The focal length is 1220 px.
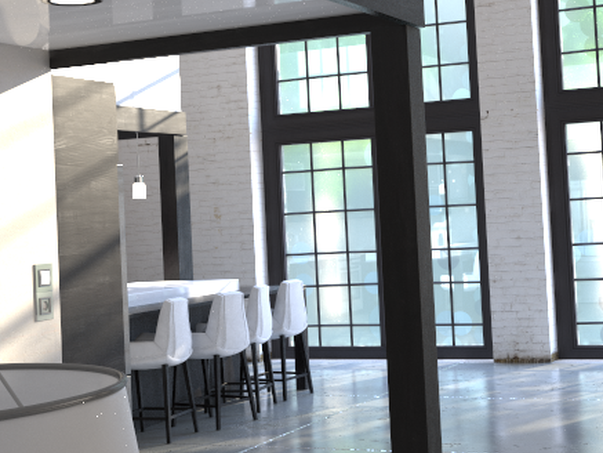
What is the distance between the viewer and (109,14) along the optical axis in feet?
15.9

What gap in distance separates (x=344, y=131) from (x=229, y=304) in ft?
13.2

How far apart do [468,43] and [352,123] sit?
4.73 feet

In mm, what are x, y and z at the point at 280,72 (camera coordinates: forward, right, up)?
(12709, -215, 1604)

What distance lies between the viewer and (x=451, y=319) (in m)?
11.9

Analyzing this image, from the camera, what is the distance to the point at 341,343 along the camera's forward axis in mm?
12485

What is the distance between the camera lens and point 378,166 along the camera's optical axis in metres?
4.90

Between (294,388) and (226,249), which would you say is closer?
(294,388)

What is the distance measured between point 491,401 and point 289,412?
152cm

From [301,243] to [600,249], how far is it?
3.10m

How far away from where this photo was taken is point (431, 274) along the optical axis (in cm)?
496

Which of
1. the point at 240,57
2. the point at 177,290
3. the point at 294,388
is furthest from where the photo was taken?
the point at 240,57

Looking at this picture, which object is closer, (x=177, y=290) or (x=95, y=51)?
(x=95, y=51)

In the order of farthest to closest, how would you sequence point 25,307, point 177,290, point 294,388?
1. point 294,388
2. point 177,290
3. point 25,307

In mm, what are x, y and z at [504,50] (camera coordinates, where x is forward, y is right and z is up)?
(11302, 1898, 1645)

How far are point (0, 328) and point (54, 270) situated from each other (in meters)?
0.45

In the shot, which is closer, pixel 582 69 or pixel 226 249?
pixel 582 69

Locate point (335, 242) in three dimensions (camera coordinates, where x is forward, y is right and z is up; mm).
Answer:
(12486, 354, -159)

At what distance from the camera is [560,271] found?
11.4 metres

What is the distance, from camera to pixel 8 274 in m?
5.47

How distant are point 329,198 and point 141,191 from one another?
9.47 feet

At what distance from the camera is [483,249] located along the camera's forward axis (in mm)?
11720

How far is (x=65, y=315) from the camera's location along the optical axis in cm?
595
